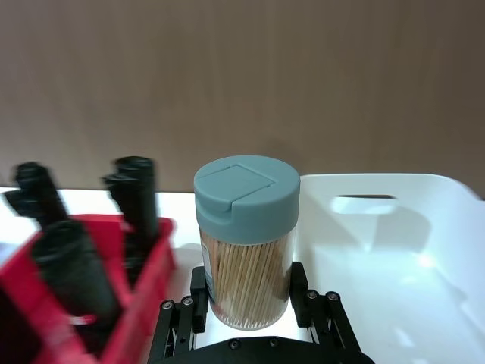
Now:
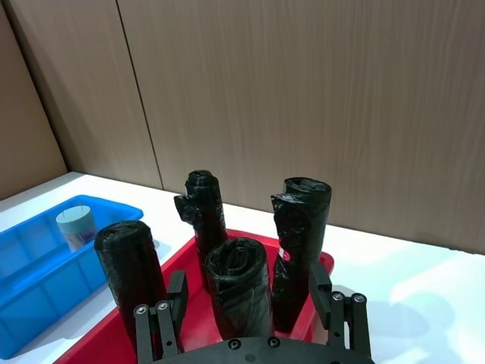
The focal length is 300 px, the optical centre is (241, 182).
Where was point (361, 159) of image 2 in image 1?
[198, 131]
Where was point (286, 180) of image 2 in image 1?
[117, 162]
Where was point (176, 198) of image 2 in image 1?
[7, 194]
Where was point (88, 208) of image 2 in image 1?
out of view
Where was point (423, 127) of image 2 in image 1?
[239, 100]
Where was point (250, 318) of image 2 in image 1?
[81, 287]
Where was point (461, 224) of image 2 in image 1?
hidden
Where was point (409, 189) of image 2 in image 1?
[239, 152]
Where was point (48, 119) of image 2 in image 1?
out of view
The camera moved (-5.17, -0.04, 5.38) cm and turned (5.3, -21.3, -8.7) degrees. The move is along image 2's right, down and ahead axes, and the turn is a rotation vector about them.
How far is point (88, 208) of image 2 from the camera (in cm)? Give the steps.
In image 1: out of view, so can't triangulate
Depth by eye ≈ 46.4 cm
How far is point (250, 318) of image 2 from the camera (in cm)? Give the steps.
In image 1: (81, 287)
Lens distortion: small
With the camera's turn undone = (81, 287) rotated by (-5.3, 21.3, 8.7) degrees = (188, 289)
Disparity in x = 188 − 250 = -62 px
Pixels from centre = 188 − 241 = -53 px
Depth = (focal length × move right − pixels from centre × move ahead) ÷ disparity = (300 × (-5.17) − (-53) × 5.38) ÷ (-62) = (-1551 − (-285.14)) ÷ (-62) = -1265.86 ÷ (-62) = 20.4 cm
